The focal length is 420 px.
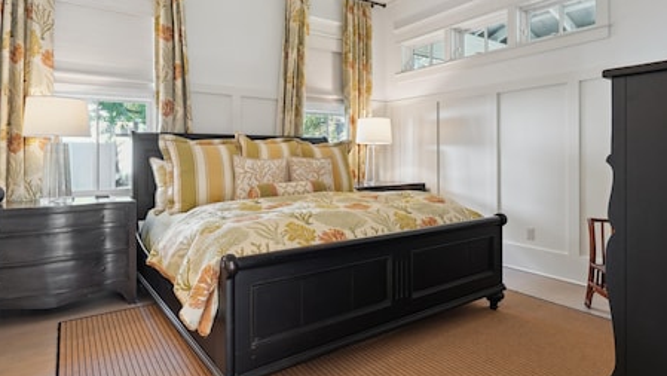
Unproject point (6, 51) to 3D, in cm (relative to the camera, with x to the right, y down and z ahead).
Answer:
(-241, -101, 298)

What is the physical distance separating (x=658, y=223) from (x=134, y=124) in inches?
154

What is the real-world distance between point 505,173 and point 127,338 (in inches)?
138

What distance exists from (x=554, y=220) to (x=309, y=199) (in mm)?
2328

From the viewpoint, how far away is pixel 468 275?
2875mm

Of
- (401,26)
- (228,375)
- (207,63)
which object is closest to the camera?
(228,375)

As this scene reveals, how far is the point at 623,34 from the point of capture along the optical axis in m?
3.23

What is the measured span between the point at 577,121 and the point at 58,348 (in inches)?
161

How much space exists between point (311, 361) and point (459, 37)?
12.6 ft

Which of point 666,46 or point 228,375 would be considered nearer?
point 228,375

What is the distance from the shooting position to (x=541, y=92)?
3.78 metres

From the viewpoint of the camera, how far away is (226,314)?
6.02 ft

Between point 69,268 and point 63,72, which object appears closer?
point 69,268

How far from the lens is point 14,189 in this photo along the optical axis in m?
3.08

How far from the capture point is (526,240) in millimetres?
4028

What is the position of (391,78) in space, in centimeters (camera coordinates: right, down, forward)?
(76, -145, 536)

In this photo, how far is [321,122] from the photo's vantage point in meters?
5.13

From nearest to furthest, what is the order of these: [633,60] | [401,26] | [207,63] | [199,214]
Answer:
[199,214], [633,60], [207,63], [401,26]

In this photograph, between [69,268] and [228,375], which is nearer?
[228,375]

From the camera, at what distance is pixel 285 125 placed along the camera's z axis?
446cm

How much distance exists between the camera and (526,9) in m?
3.94

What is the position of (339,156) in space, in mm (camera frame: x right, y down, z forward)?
(56, -308, 3983)

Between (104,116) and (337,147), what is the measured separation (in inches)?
84.2
